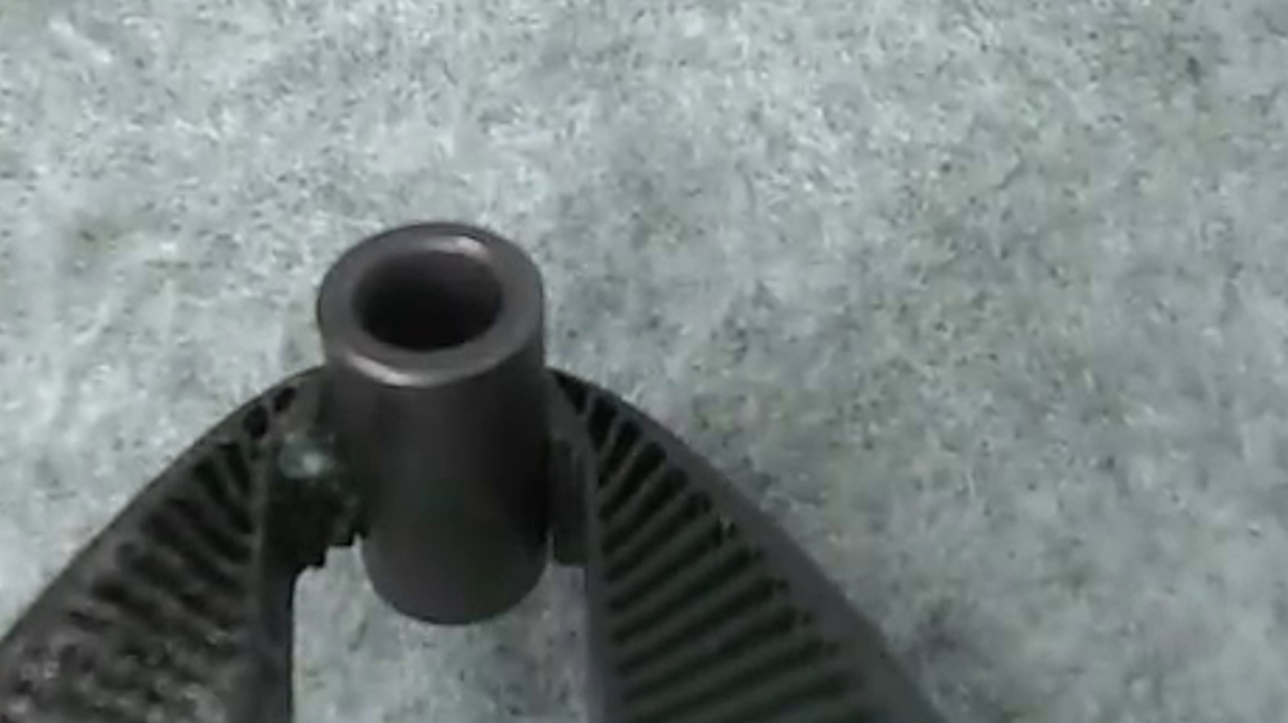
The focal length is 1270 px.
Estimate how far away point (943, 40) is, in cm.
15.6
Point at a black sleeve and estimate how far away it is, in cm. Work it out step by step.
Position in the image: (437, 409)
Endpoints: (330, 427), (550, 419)
Size in pixels = sqrt((550 - 330)^2 + (427 - 419)^2) = 220 px
Actual size: about 1.9 cm
Depth = focal length * actual size / size in pixels = 1270 * 1.9 / 220 = 11.0 cm
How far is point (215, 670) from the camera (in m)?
0.090
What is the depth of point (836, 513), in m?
0.140
